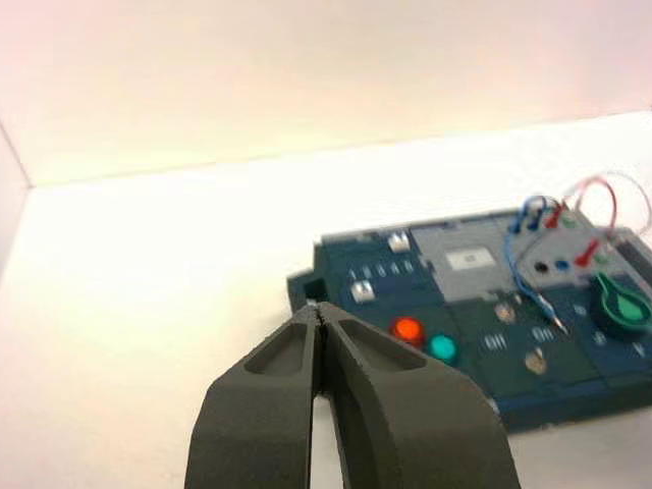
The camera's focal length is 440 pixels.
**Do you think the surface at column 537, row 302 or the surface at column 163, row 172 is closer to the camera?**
surface at column 537, row 302

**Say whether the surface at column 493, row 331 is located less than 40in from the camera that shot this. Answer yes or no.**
yes

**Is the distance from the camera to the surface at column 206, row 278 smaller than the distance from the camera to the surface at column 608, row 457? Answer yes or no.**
no

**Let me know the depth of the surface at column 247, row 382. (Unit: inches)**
3.2

